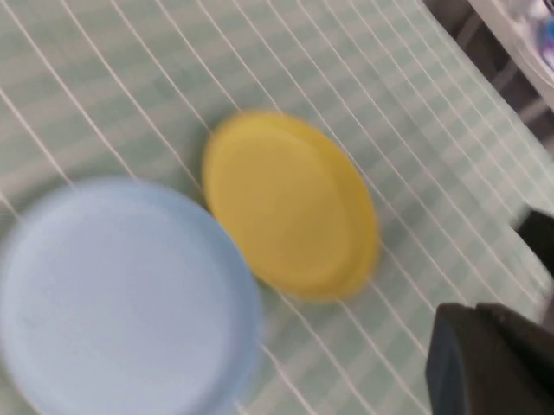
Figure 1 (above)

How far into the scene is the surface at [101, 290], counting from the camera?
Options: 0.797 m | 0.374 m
0.374 m
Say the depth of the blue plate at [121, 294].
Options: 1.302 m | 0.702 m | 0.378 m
0.378 m
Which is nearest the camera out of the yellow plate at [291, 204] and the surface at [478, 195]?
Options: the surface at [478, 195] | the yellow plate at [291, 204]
the yellow plate at [291, 204]
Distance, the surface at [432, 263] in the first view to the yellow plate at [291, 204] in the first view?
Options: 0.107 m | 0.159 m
0.159 m
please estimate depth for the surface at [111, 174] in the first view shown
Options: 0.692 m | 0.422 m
0.422 m
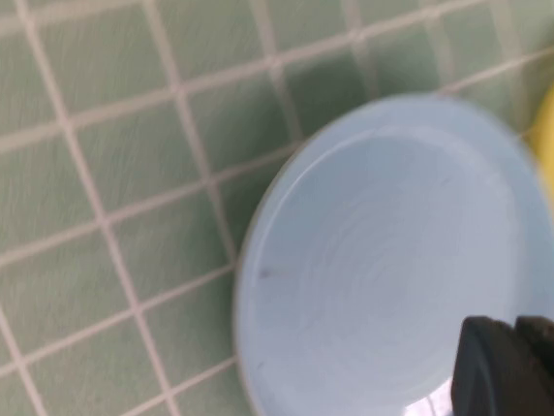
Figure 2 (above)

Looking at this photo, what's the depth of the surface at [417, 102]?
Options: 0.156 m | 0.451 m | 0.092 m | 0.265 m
0.265 m
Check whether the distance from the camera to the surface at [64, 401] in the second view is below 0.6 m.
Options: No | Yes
Yes
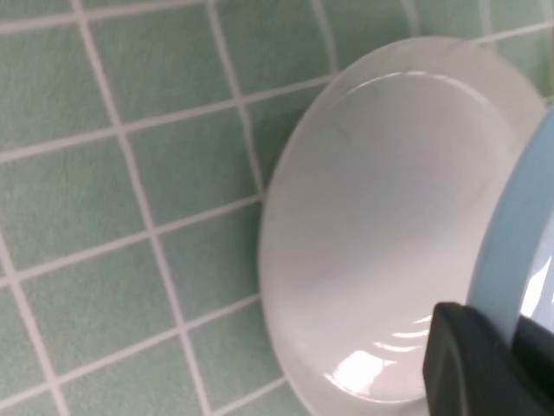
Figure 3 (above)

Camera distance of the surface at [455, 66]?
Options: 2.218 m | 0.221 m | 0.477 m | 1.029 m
0.221 m
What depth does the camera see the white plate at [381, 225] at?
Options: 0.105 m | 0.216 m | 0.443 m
0.216 m
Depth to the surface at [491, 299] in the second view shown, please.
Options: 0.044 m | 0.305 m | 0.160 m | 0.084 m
0.305 m
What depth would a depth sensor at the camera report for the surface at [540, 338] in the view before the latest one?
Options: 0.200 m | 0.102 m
0.102 m
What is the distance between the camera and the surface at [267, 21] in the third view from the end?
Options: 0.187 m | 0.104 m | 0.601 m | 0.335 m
0.601 m
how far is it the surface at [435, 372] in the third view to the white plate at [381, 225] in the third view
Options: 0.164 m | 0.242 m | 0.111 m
0.111 m
